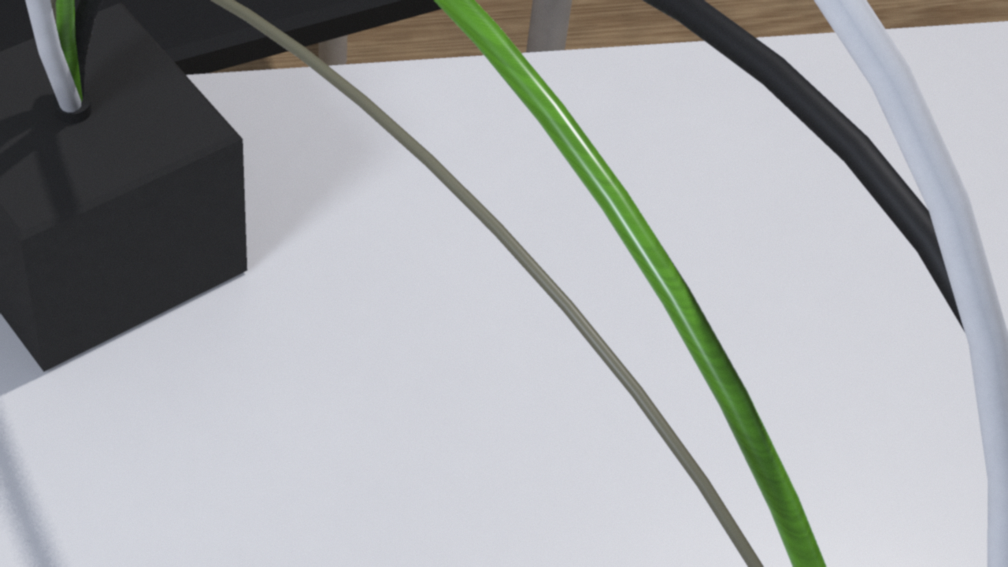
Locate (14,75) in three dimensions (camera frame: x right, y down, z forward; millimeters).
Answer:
(-181, -77, 682)

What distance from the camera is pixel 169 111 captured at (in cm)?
67.7

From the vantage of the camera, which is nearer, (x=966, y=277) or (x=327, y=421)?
(x=966, y=277)

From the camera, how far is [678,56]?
0.835 meters

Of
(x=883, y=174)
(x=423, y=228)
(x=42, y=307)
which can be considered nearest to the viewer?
(x=883, y=174)

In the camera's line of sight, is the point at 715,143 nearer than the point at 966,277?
No

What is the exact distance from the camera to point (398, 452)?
0.685 m

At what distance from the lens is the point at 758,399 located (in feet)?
2.346

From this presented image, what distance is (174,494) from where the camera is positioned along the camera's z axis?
0.665 m

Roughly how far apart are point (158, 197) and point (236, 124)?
0.125m

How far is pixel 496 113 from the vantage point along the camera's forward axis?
80.2cm

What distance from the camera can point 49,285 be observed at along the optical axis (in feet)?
2.166

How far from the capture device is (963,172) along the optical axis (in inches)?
31.63

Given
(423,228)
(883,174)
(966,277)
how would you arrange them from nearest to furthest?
(966,277), (883,174), (423,228)

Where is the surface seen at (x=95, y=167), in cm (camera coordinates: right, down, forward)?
(-14.5, -4.1, 65.7)

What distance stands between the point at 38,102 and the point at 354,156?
0.150 m

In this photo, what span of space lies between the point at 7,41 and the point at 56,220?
0.551m

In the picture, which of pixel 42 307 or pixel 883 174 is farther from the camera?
pixel 42 307

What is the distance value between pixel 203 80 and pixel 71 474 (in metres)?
0.207

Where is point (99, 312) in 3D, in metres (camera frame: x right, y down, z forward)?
(-0.151, 0.011, 0.689)

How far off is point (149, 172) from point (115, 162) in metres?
0.013

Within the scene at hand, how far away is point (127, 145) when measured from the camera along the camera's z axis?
665mm

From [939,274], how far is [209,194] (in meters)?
0.356
